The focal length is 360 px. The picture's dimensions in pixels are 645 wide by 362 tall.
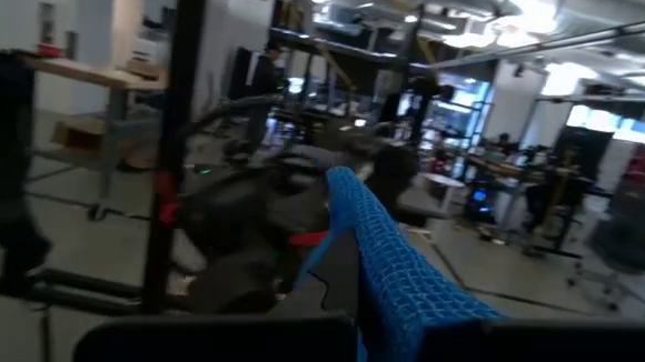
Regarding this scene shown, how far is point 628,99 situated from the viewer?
424.3 centimetres

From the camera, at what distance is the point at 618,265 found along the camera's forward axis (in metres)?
3.192

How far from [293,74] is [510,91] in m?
3.014

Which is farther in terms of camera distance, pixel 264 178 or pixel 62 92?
pixel 62 92

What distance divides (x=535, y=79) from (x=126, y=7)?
17.802 feet

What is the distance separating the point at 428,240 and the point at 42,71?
135.99 inches

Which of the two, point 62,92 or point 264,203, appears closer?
point 264,203

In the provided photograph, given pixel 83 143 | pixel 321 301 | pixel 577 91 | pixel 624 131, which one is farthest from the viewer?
pixel 577 91

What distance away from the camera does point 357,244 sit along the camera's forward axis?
92 millimetres

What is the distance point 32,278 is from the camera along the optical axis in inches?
24.91

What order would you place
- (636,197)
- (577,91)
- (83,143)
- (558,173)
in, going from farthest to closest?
1. (577,91)
2. (558,173)
3. (636,197)
4. (83,143)

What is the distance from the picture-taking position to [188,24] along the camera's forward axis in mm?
519

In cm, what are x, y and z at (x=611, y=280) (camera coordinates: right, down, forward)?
(279.7, 96.6, 345.2)

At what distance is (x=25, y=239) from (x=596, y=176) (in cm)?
442.1

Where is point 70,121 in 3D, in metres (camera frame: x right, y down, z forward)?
(-1.841, -0.434, 2.605)

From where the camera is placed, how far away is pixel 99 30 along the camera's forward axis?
4.477 meters

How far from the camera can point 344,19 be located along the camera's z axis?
4858mm

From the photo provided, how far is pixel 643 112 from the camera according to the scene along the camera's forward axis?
13.613 feet

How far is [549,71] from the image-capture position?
4.809 metres

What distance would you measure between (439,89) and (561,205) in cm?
338.0

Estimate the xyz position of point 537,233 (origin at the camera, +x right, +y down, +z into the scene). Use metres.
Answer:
(2.362, 0.581, 3.926)

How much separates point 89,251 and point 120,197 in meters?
0.861

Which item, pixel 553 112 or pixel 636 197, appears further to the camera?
pixel 553 112
